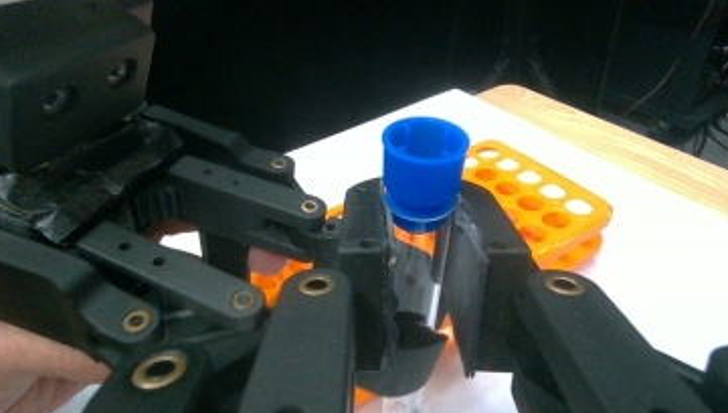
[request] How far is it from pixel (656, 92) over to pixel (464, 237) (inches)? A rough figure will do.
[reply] 62 inches.
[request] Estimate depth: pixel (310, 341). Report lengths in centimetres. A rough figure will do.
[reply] 5 centimetres.
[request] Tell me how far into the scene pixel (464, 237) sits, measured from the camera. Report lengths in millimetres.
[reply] 79 millimetres.
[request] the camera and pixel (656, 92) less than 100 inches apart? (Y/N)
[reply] Y.
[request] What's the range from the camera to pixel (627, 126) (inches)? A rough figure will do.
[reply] 56 inches.
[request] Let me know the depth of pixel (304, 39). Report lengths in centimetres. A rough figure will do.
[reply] 108 centimetres.
